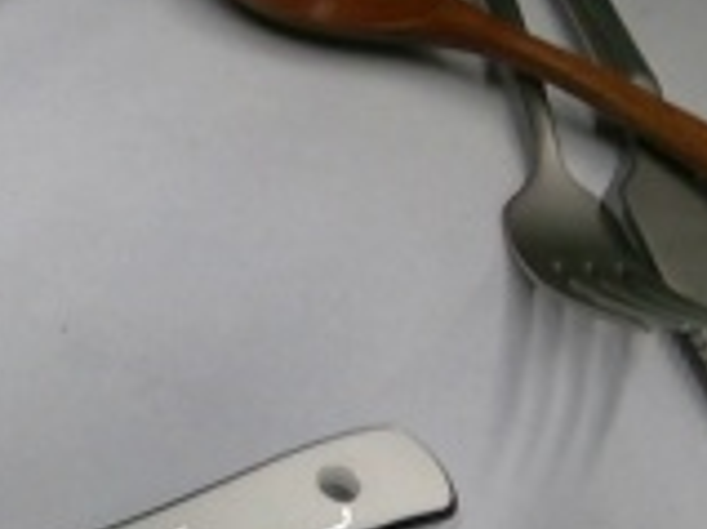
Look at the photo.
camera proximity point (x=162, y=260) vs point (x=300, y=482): Point (x=300, y=482)
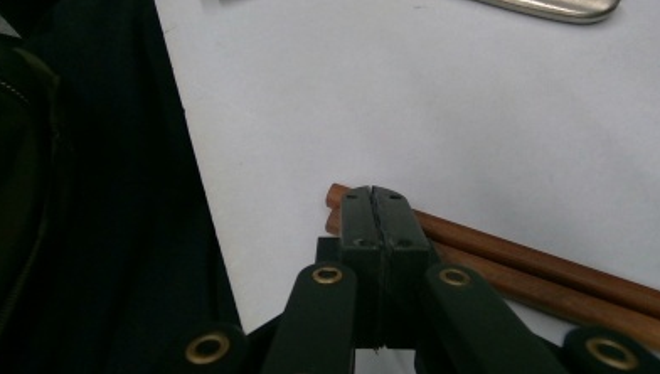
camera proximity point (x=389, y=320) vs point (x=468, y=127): Point (x=389, y=320)
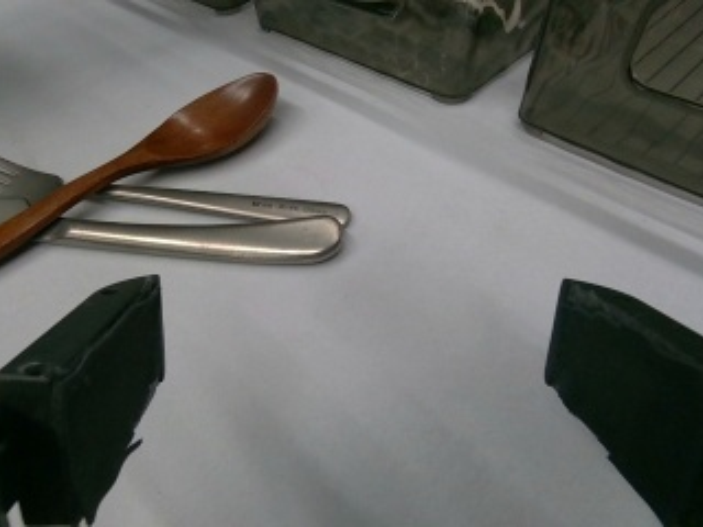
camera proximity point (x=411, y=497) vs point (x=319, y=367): Point (x=411, y=497)
